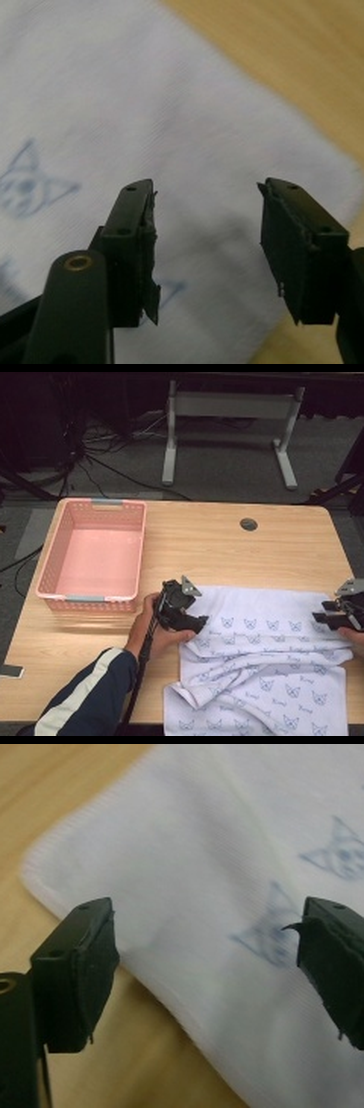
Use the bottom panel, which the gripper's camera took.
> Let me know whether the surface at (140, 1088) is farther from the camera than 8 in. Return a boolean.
False
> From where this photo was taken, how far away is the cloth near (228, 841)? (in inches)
About 5.2 in
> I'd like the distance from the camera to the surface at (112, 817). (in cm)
About 14.7 cm
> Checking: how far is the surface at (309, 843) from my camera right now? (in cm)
About 14.3 cm
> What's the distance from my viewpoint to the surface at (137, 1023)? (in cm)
About 11.4 cm
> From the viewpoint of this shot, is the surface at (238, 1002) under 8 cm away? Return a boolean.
False
